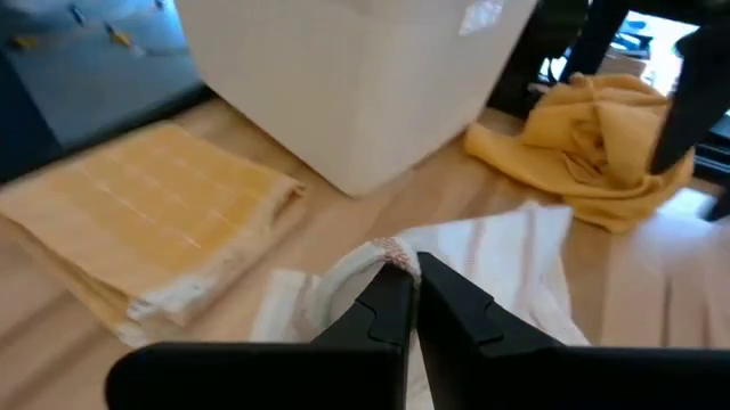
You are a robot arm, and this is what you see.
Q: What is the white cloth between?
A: Part of the white cloth is between the black gripper's fingers.
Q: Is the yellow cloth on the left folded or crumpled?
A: The yellow cloth on the left is folded.
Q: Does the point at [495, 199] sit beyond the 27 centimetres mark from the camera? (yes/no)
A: Yes.
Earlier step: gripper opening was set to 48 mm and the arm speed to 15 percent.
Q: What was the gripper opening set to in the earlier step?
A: 48 mm
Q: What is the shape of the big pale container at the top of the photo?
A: Boxy, with flat sides
